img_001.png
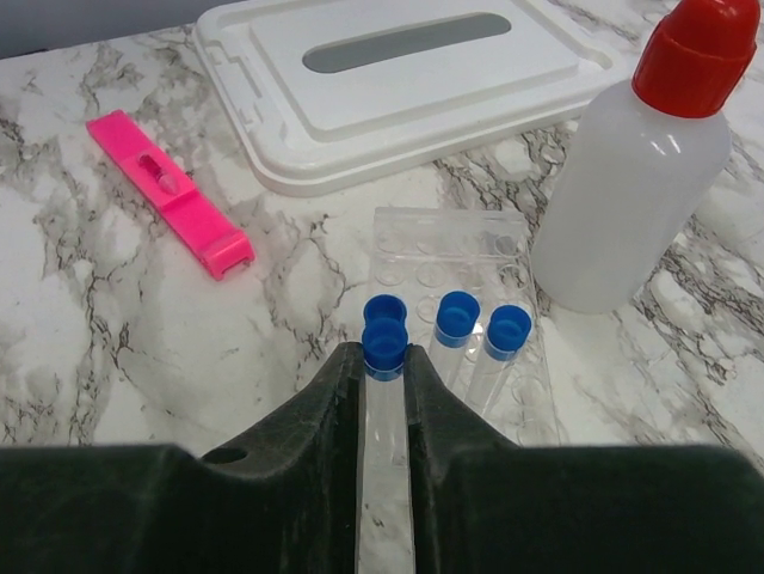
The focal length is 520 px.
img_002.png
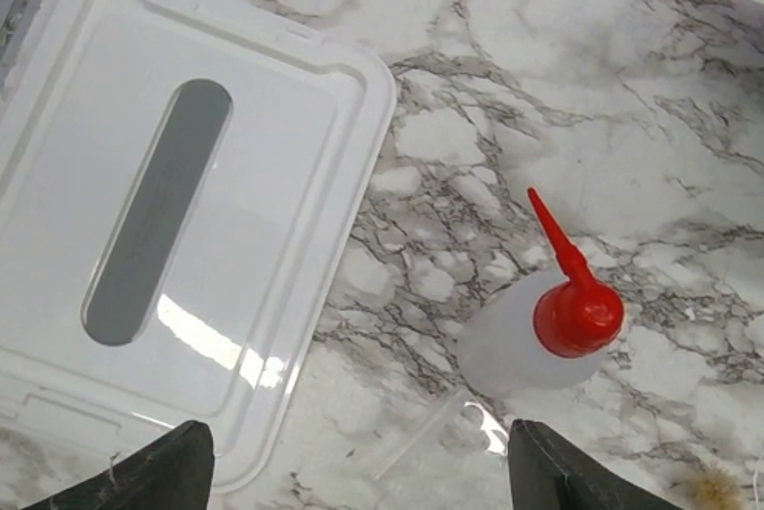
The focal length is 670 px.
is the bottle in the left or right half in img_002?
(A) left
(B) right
(B) right
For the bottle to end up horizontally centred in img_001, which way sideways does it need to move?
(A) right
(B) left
(B) left
